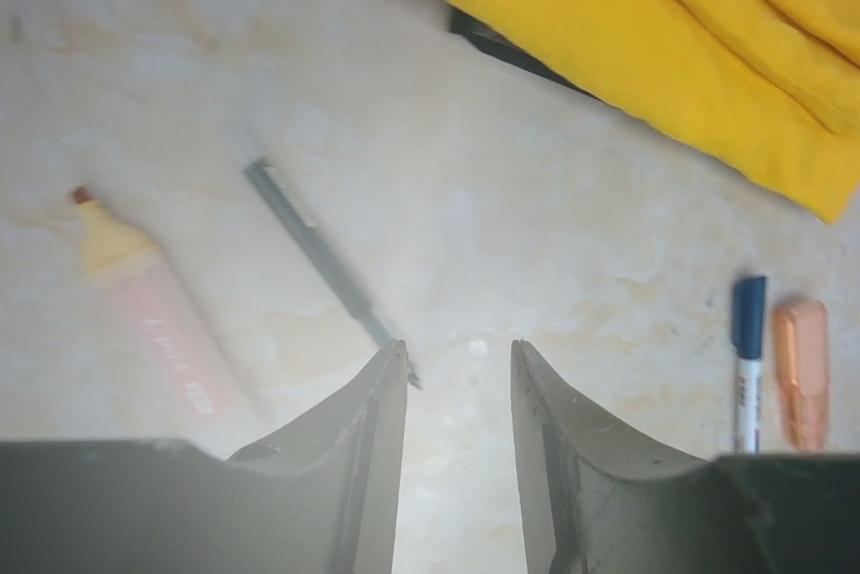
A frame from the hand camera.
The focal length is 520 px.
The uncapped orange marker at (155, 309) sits 10.3 cm from the gripper's fingertips.
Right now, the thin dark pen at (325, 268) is 7.1 cm from the gripper tips.
